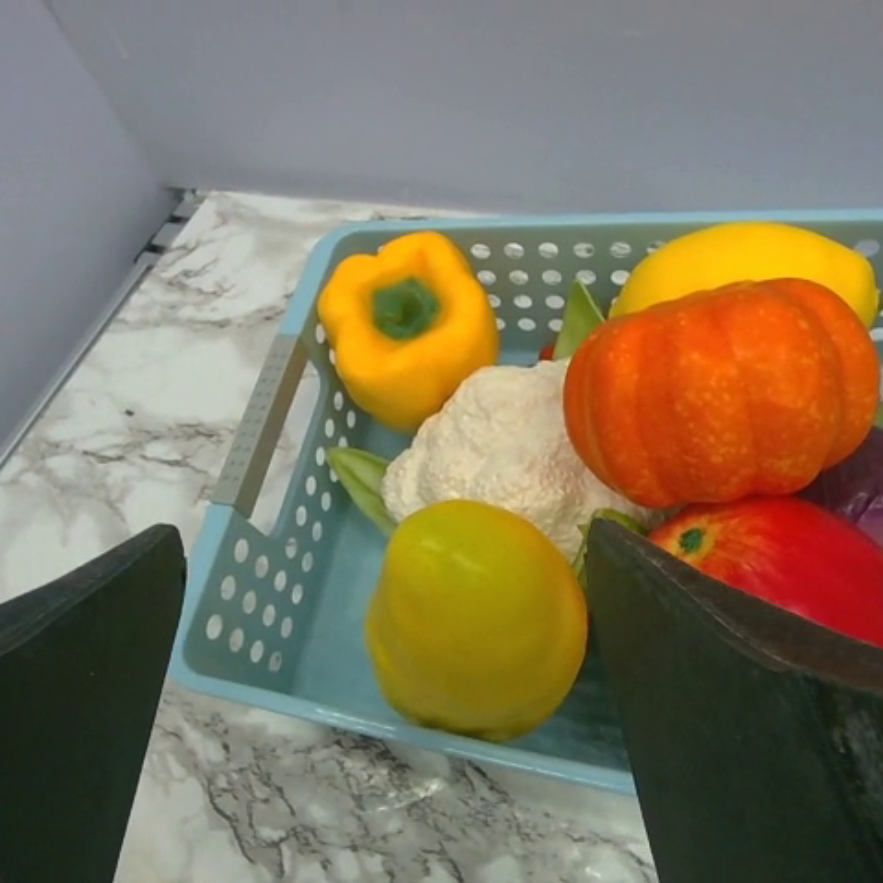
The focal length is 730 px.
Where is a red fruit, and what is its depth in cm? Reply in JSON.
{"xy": [780, 550], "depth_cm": 17.5}
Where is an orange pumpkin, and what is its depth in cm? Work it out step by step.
Location: (723, 394)
Edges: (709, 292), (737, 500)
Size in pixels = sqrt((737 - 709)**2 + (500 - 292)**2) = 210 px
Physical size ~ 5.4 cm
Distance from the camera = focal length * physical size / size in pixels = 730 * 5.4 / 210 = 18.8 cm
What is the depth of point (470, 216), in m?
0.442
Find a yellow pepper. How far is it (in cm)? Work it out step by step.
Location: (403, 311)
Edges: (337, 370), (478, 284)
Size in pixels = sqrt((478 - 337)**2 + (370 - 284)**2) = 165 px
Physical size ~ 6.5 cm
Distance from the camera = focal length * physical size / size in pixels = 730 * 6.5 / 165 = 28.8 cm
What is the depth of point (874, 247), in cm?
26.5
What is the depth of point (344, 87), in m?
0.405
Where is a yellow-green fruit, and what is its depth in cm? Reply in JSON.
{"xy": [707, 258], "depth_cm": 24.8}
